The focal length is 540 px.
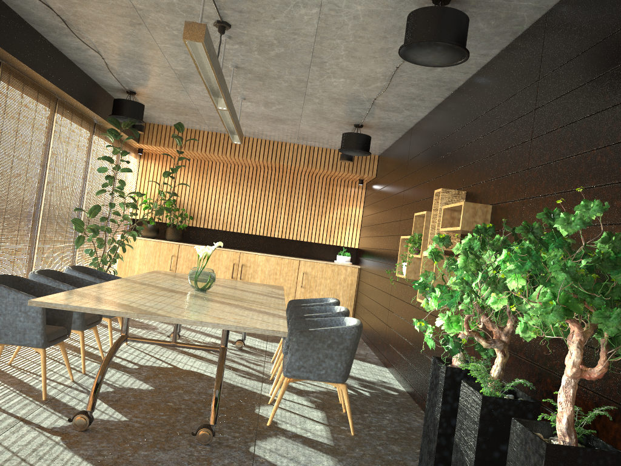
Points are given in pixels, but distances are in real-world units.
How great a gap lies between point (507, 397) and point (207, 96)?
6080mm

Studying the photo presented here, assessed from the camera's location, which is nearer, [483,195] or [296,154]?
[483,195]

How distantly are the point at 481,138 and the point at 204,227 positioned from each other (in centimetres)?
761

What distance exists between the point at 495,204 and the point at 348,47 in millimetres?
2066

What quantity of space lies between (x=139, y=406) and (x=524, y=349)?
3.16 metres

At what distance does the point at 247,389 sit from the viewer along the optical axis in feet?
18.2

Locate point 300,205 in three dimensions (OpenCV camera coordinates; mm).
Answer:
(-220, -607, 11826)

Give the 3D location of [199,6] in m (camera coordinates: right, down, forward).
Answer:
(-0.96, -1.97, 4.68)

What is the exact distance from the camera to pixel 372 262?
9.71 m

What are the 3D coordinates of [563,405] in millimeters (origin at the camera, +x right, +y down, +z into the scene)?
(1100, 749, 2341)

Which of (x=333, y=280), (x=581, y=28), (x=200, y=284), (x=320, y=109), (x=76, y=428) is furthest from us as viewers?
(x=333, y=280)

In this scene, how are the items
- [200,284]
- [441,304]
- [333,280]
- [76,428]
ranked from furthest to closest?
1. [333,280]
2. [200,284]
3. [76,428]
4. [441,304]

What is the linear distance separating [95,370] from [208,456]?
7.58 feet

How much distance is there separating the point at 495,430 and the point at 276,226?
8964 mm

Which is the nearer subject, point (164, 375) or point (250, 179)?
point (164, 375)

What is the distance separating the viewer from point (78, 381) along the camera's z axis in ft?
16.6

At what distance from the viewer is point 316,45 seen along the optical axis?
522 cm

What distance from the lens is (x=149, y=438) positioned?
155 inches

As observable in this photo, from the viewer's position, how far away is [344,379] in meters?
4.65

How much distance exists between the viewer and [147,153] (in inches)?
451

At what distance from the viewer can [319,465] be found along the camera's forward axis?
12.7 ft

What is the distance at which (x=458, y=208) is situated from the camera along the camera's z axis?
15.9ft
